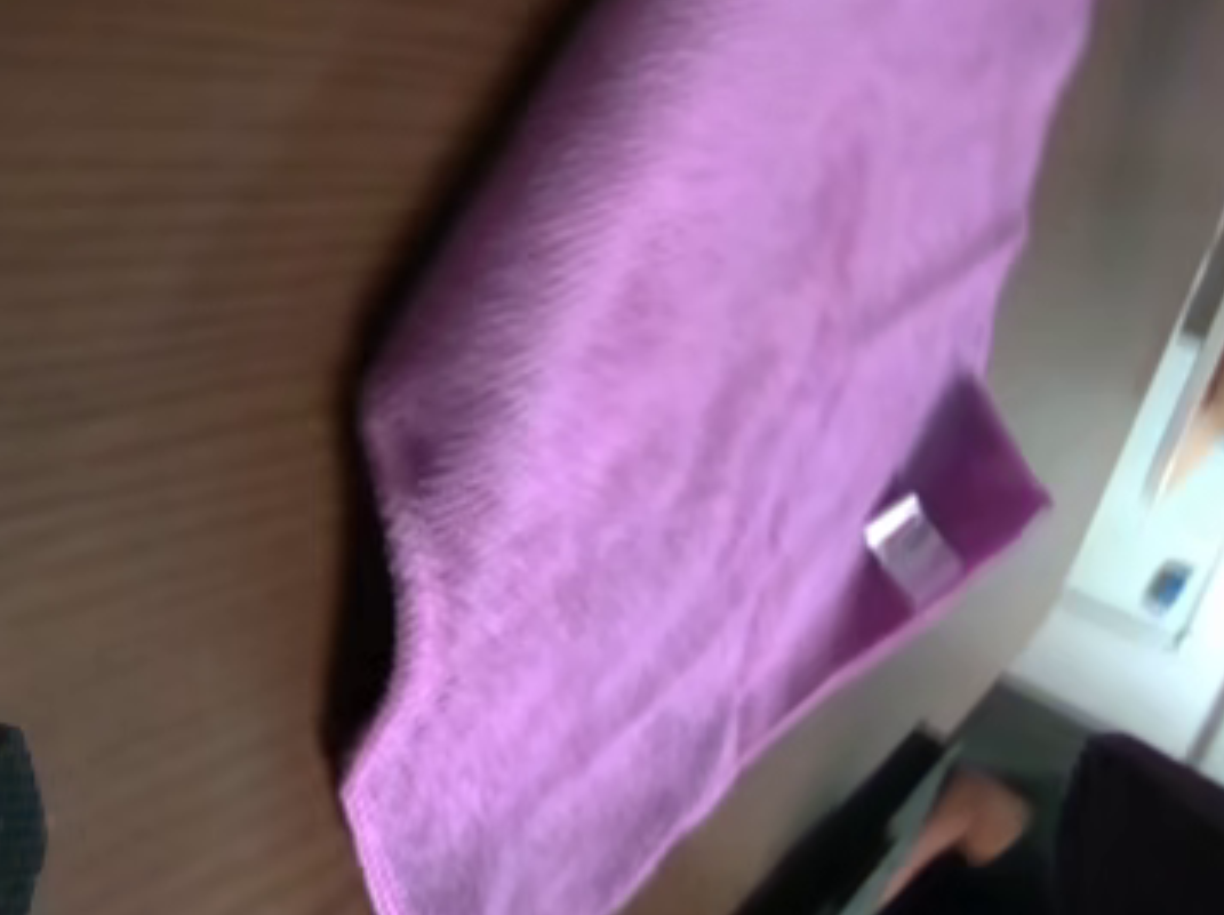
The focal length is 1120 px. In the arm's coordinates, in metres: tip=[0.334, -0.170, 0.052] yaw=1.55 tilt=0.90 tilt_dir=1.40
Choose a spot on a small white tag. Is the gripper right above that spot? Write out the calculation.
Small white tag: pixel (920, 560)
Where the gripper would land: (92, 481)
Gap right in the image ≈ 0.252 m
Gap up in the image ≈ -0.168 m
Image right, in the arm's axes = (cos(yaw), sin(yaw)) = (cos(1.55), sin(1.55)) = (0.021, 1.000)
Image up, in the arm's axes = (-sin(yaw), cos(yaw)) = (-1.000, 0.021)
Move = gap right · image right + gap up · image up = 0.252 · (0.021, 1.000) + (-0.168) · (-1.000, 0.021) = (0.173, 0.248) m
Goal = tip + move = (0.334, -0.170) + (0.173, 0.248) = (0.507, 0.078) m
Length of the move = √(0.173² + 0.248²) = 0.302 m
Lined up (within 0.02 m)? 0.302 ≥ 0.02, so no
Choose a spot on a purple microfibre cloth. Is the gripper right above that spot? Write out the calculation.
Purple microfibre cloth: pixel (677, 371)
Where the gripper would land: (92, 481)
Gap right in the image ≈ 0.119 m
Gap up in the image ≈ -0.039 m, after correcting for the viewing angle (in raw pixels, the point is above the landing spot)
Image right, in the arm's axes = (cos(yaw), sin(yaw)) = (cos(1.55), sin(1.55)) = (0.021, 1.000)
Image up, in the arm's axes = (-sin(yaw), cos(yaw)) = (-1.000, 0.021)
Move = gap right · image right + gap up · image up = 0.119 · (0.021, 1.000) + (-0.039) · (-1.000, 0.021) = (0.041, 0.118) m
Goal = tip + move = (0.334, -0.170) + (0.041, 0.118) = (0.375, -0.052) m
Length of the move = √(0.041² + 0.118²) = 0.125 m
Lined up (within 0.02 m)? 0.125 ≥ 0.02, so no
